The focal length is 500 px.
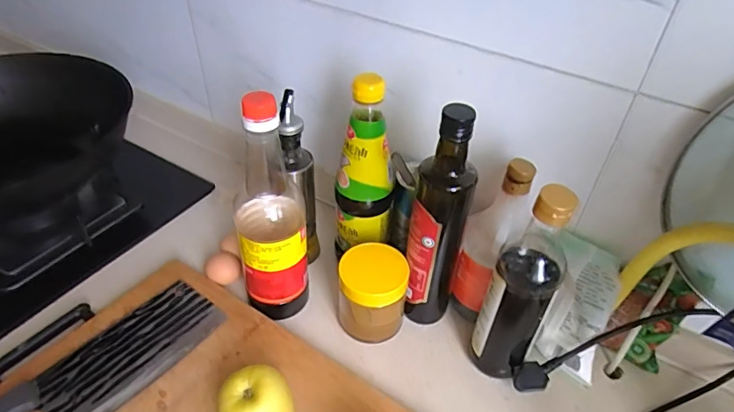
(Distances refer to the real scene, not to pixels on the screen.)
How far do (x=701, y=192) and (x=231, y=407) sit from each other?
1.573 feet

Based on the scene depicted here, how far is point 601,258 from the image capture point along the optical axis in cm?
54.1

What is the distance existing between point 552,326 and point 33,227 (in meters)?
0.68

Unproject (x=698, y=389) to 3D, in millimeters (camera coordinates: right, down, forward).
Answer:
(363, 201, 544)

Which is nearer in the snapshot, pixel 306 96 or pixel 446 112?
pixel 446 112

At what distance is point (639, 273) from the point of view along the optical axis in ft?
1.65

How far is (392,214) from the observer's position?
641 millimetres

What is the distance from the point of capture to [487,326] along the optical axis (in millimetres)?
512

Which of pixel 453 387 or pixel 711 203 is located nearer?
pixel 711 203

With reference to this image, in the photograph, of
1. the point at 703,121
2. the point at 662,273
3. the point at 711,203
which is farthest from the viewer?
the point at 662,273

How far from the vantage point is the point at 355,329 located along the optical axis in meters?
0.58

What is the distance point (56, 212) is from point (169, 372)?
0.29 metres

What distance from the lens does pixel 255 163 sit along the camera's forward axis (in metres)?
0.56

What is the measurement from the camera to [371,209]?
604 mm

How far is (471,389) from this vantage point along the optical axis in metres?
0.55

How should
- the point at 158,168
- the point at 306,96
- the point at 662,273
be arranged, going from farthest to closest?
the point at 158,168 > the point at 306,96 > the point at 662,273

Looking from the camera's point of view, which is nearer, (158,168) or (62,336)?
(62,336)

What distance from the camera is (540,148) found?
0.55 meters

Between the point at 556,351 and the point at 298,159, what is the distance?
36.5 centimetres

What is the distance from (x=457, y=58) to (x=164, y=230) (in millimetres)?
484

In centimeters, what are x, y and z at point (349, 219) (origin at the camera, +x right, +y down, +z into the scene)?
(-2.1, 1.7, 61.3)

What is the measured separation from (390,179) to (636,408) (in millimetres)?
370

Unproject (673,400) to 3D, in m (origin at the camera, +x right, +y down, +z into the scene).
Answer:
(0.334, 0.212, 0.542)
